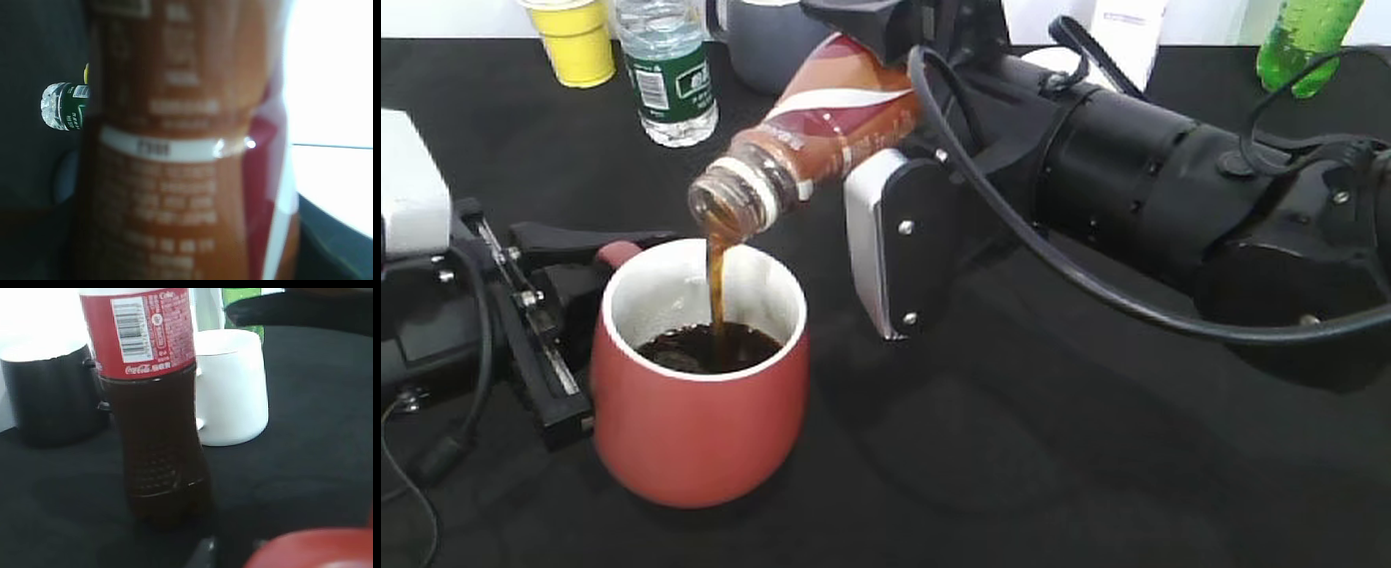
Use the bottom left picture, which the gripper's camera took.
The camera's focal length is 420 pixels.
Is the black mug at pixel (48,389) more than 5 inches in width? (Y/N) N
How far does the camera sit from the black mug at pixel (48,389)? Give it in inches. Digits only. 15.1
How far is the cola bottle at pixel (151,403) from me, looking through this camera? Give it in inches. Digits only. 9.4
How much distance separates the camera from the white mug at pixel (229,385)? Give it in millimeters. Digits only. 351
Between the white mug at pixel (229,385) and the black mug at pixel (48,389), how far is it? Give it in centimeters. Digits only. 16.5
